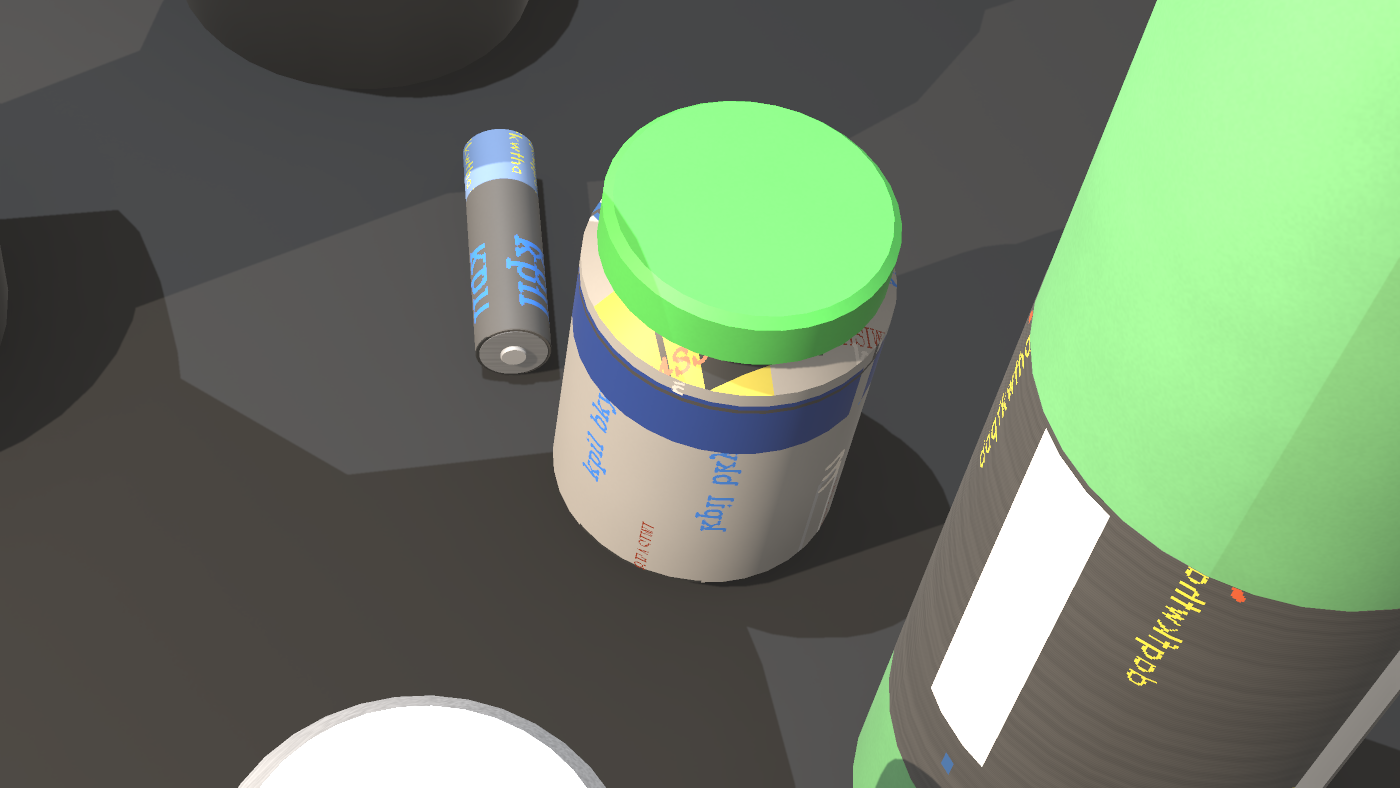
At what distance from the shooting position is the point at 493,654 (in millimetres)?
496

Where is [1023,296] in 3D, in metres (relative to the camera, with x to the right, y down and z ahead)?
(0.084, -0.025, 0.580)

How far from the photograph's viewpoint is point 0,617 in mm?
485

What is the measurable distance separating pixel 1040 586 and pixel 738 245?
10.8cm

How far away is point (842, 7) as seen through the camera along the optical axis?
63.6 cm

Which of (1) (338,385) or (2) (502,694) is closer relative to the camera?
(2) (502,694)

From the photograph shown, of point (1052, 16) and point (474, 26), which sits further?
point (1052, 16)

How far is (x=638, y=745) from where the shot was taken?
48.7 cm

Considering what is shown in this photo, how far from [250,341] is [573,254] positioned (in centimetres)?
8.5

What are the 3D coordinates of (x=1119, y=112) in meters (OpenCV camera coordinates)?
(0.062, -0.041, 0.328)

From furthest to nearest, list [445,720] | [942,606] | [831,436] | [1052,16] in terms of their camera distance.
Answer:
1. [1052,16]
2. [831,436]
3. [942,606]
4. [445,720]

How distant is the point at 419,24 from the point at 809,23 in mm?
116

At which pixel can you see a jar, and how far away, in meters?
[723,338], 0.440 meters

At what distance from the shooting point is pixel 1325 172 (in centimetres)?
28.4

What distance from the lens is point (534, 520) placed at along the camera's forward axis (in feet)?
1.701

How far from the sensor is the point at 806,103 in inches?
24.07

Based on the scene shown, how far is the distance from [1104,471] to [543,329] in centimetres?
21.4

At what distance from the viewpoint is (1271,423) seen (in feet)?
1.032
